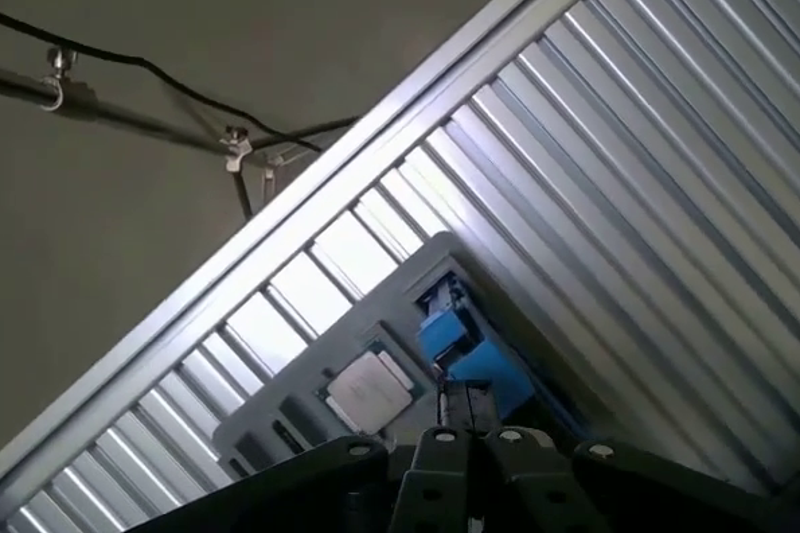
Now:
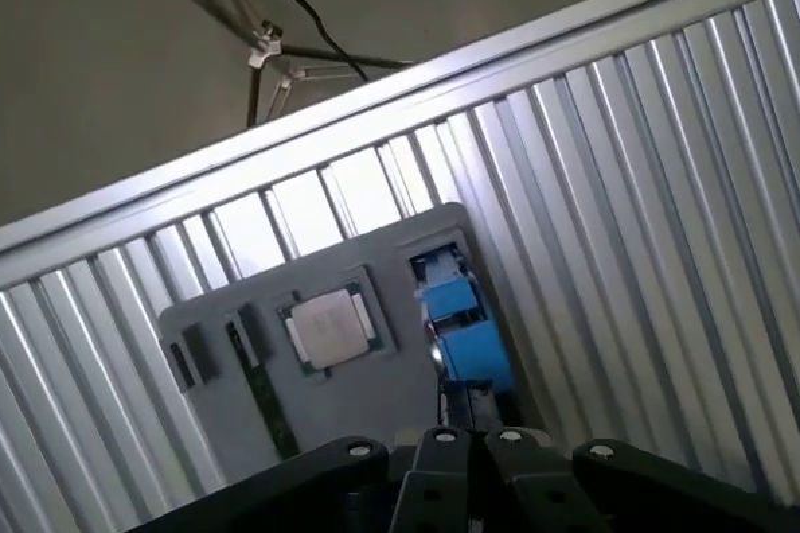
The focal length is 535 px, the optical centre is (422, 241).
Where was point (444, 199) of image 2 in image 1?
[431, 233]
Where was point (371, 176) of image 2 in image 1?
[357, 237]
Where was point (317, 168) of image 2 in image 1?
[305, 249]
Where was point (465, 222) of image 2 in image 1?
[458, 246]
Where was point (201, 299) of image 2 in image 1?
[243, 408]
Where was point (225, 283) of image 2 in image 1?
[260, 385]
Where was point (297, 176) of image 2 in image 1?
[290, 263]
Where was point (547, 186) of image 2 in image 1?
[523, 183]
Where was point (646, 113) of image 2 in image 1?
[588, 81]
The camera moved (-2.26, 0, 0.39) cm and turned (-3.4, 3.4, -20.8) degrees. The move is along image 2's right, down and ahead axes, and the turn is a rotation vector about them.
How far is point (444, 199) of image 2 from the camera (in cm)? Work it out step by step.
In image 1: (431, 233)
Lens distortion: small
With the camera's turn undone = (431, 233) rotated by (3.4, -3.4, 20.8) degrees = (408, 200)
Parallax in x = 408 - 444 = -36 px
Pixels from centre = 408 - 422 = -14 px
Depth = (focal length × move right - pixels from centre × move ahead) / parallax = (535 × (-2.26) - (-14) × 0.39) / (-36) = (-1209.1 - (-5.46)) / (-36) = -1203.64 / (-36) = 33.4 cm
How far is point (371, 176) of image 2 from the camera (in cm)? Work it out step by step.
In image 1: (357, 237)
Lens distortion: small
With the camera's turn undone = (357, 237) rotated by (3.4, -3.4, 20.8) degrees = (336, 177)
Parallax in x = 336 - 371 = -35 px
Pixels from centre = 336 - 422 = -86 px
Depth = (focal length × move right - pixels from centre × move ahead) / parallax = (535 × (-2.26) - (-86) × 0.39) / (-35) = (-1209.1 - (-33.54)) / (-35) = -1175.56 / (-35) = 33.6 cm
